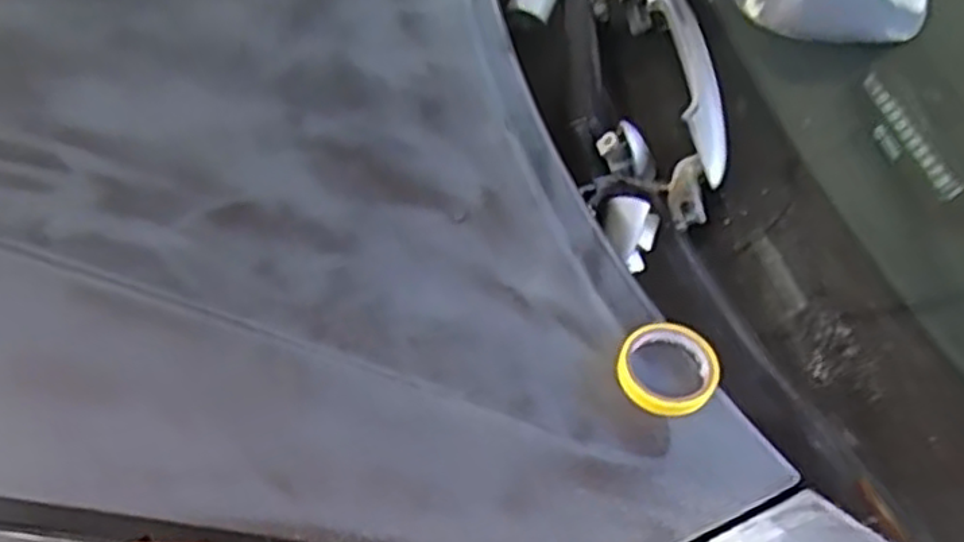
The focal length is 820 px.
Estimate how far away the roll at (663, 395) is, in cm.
41.0
